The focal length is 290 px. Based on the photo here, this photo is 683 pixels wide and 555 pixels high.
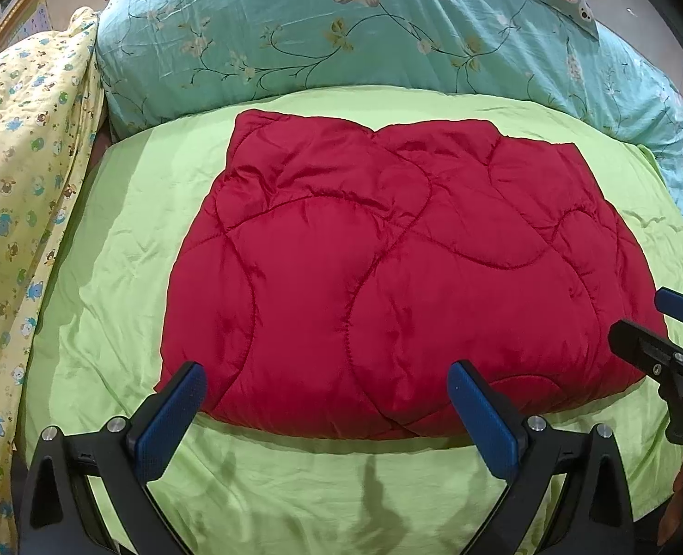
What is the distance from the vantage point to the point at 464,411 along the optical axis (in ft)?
0.292

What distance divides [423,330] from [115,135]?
2.520ft

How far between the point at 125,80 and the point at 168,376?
622 mm

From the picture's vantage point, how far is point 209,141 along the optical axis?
41.7cm

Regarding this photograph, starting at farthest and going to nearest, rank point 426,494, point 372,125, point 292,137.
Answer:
point 372,125 > point 292,137 > point 426,494

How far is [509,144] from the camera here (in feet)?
0.825

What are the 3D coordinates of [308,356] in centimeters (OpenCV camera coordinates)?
(-1.9, 4.7, 16.5)

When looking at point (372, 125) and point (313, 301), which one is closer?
point (313, 301)

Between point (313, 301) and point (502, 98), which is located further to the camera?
point (502, 98)

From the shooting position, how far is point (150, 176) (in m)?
0.395

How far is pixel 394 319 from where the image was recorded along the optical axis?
0.170m

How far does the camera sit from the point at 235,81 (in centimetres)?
42.9

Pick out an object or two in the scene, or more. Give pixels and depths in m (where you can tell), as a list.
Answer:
- red quilted padded garment (400, 273): 0.181 m
- yellow animal-print quilt (21, 172)
- lime green sheet (109, 265): 0.312 m

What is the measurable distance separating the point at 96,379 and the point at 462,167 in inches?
17.53

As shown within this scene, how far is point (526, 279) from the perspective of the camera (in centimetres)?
17.2

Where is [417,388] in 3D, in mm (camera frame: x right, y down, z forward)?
(45, 65, 155)

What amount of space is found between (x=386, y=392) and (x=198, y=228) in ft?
0.638

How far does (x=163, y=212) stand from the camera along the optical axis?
1.154 feet
